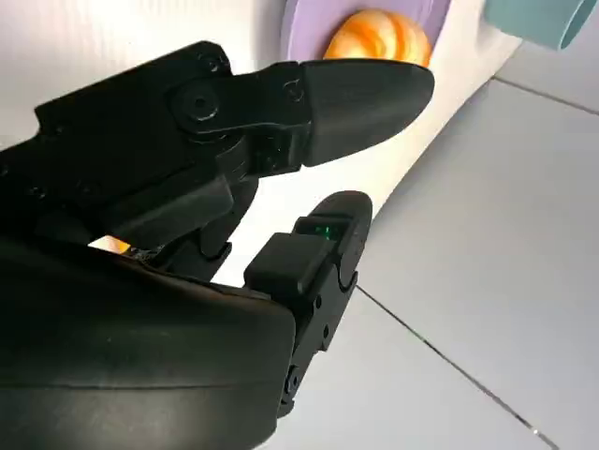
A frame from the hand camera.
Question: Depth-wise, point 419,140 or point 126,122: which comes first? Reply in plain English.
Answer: That's point 126,122.

